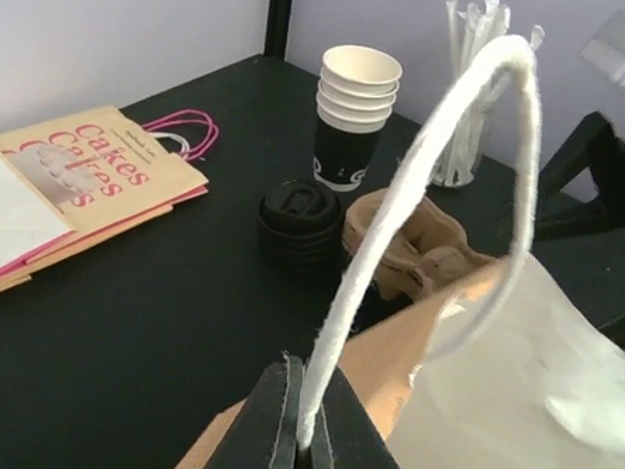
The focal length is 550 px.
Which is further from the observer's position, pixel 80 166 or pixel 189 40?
pixel 189 40

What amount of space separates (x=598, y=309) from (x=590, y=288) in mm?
30

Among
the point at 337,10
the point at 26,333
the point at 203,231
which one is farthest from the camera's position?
the point at 337,10

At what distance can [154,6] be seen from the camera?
727 millimetres

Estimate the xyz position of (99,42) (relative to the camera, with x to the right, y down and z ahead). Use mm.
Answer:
(-274, -245, 686)

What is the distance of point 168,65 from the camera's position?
0.806 metres

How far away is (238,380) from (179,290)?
0.368 ft

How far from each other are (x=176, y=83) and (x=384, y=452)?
0.846 metres

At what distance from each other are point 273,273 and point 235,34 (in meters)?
0.505

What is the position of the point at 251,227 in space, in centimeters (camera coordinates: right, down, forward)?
(-6.8, -0.8, 61.1)

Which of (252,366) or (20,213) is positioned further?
(20,213)

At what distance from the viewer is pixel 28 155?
0.603 meters

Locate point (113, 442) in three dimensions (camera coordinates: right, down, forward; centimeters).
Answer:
(-14.8, 15.4, 41.4)

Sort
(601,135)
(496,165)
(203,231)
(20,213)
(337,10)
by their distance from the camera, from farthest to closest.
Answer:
(337,10), (496,165), (203,231), (20,213), (601,135)

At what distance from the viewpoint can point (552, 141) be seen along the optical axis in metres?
0.783

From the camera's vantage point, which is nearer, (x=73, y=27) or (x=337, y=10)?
(x=73, y=27)

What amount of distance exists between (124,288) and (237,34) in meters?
0.537

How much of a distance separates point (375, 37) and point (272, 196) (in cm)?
43.9

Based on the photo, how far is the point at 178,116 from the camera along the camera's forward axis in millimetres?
752

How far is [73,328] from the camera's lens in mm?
480

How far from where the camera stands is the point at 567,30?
2.295 ft

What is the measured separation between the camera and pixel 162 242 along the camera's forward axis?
572mm

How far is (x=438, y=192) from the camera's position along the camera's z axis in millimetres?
712
